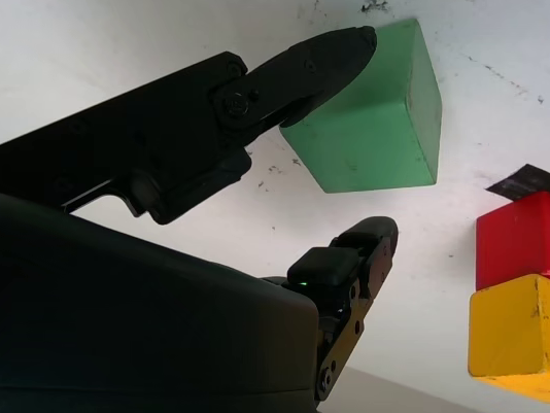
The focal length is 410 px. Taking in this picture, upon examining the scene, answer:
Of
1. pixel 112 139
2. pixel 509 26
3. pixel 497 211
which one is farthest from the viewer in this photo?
pixel 497 211

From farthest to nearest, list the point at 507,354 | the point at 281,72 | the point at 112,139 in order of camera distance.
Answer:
the point at 507,354
the point at 281,72
the point at 112,139

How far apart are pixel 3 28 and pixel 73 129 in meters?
0.19

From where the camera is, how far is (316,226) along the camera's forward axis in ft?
1.02

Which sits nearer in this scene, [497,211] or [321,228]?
[497,211]

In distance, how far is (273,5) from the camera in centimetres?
16.0

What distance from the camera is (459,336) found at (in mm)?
449

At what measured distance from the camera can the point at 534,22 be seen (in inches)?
5.50

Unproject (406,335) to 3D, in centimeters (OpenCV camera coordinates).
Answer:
(16.2, 15.9, 49.7)

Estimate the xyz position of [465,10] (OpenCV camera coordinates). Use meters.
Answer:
(0.068, -0.071, 0.142)

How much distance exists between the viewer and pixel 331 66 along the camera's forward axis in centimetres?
10.5

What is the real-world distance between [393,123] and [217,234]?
0.26m

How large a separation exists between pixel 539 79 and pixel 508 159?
0.05m

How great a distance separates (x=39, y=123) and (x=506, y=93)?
0.916ft

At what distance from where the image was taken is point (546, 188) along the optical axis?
0.21 meters

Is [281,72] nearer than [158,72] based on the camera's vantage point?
Yes

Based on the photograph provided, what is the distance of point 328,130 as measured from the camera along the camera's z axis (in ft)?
0.47

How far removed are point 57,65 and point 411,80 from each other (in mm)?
191

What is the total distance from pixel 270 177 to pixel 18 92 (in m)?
0.17

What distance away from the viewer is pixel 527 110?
0.17 metres

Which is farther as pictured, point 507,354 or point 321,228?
point 321,228

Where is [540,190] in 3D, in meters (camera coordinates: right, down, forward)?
(0.143, -0.009, 0.213)

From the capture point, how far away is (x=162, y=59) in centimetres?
20.0
